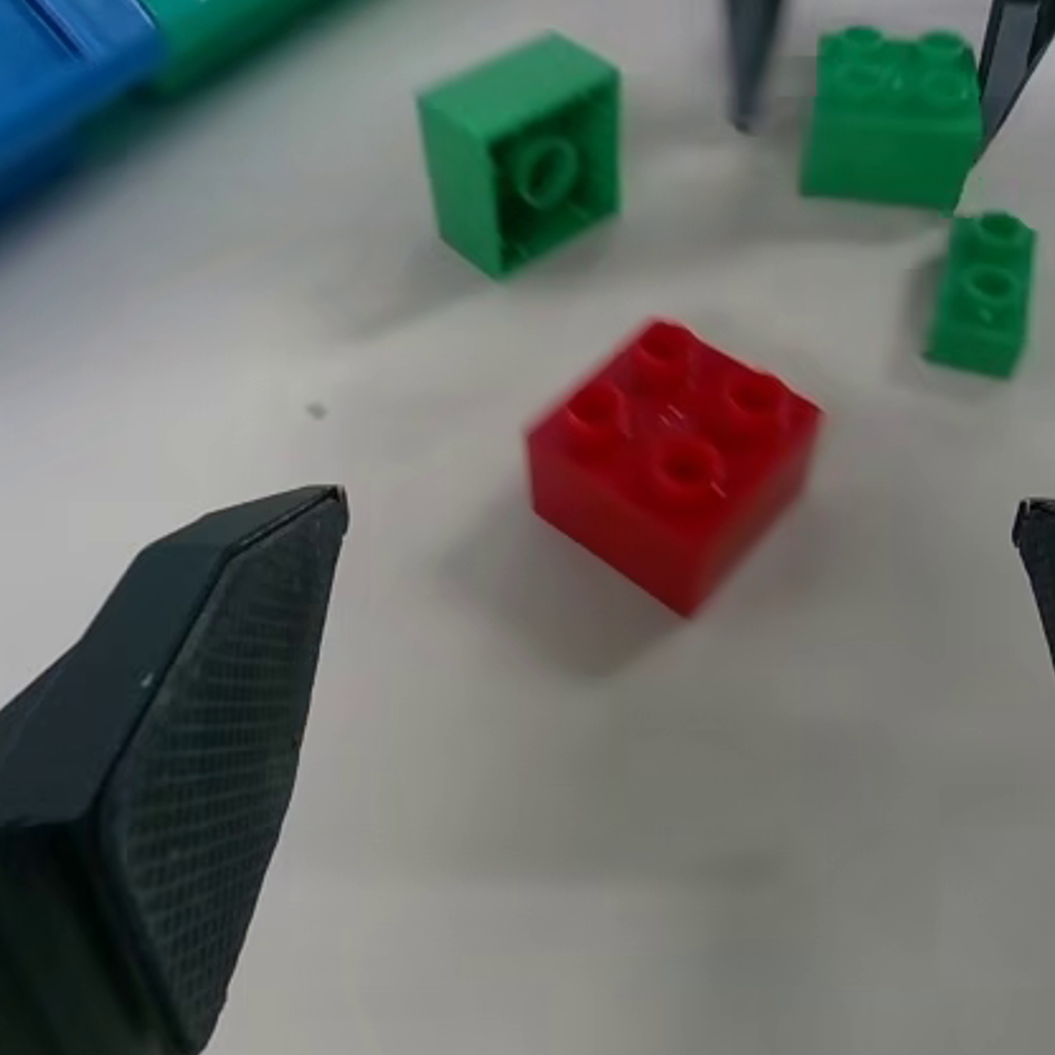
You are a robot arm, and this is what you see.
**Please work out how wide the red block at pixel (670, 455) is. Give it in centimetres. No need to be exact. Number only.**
4

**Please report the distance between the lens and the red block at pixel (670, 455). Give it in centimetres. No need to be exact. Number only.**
14

